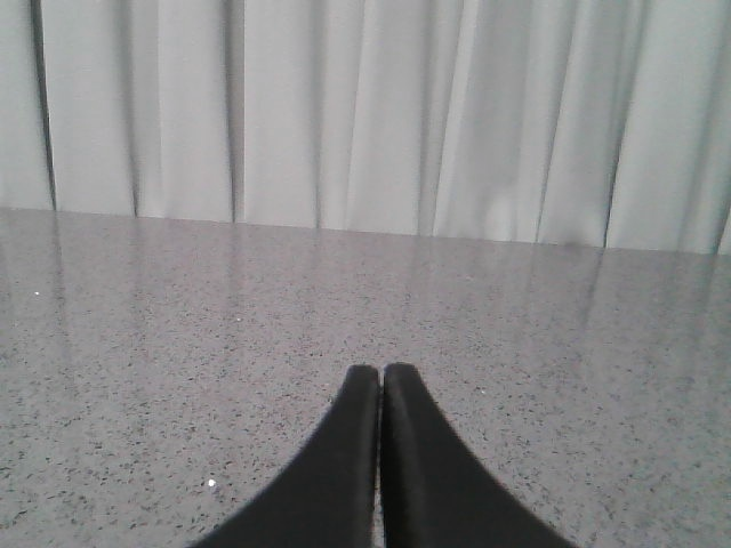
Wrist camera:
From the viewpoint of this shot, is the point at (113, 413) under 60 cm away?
Yes
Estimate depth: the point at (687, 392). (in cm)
About 40.2 cm
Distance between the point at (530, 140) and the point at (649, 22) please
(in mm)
About 196 mm
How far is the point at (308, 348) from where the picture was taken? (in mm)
About 430 mm
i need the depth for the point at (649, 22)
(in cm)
About 70.6 cm
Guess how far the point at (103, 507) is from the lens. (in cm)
About 26.3 cm
